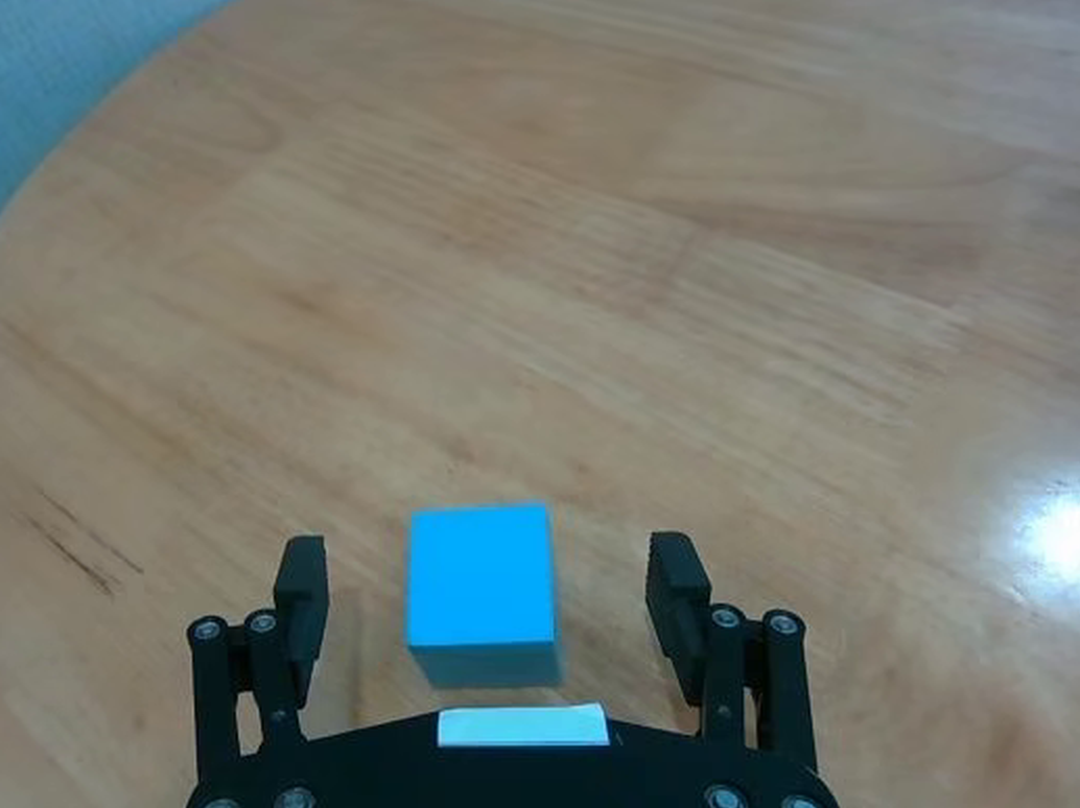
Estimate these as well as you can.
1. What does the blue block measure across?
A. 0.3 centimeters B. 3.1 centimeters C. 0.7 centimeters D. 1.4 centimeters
B
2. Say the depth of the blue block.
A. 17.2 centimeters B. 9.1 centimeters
A
